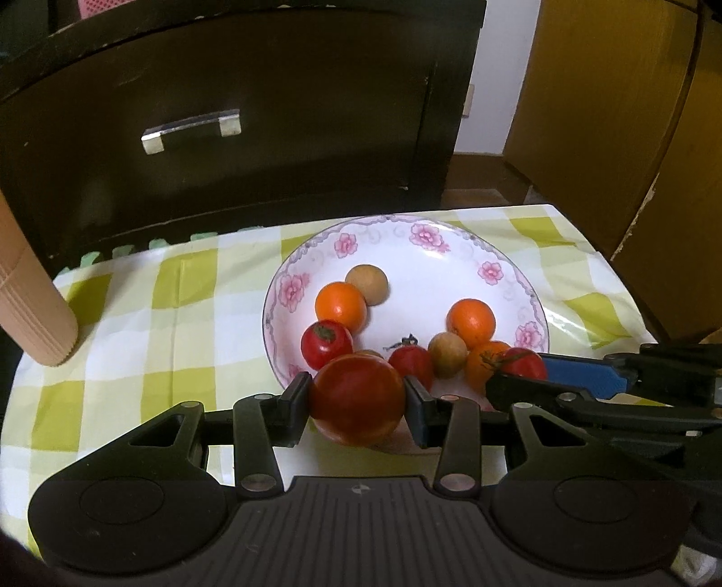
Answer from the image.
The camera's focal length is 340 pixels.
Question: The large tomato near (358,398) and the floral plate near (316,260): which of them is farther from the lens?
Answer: the floral plate

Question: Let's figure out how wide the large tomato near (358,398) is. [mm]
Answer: 39 mm

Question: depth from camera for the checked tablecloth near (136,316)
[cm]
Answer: 22.6 cm

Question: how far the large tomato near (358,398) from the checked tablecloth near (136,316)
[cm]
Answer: 20.5 cm

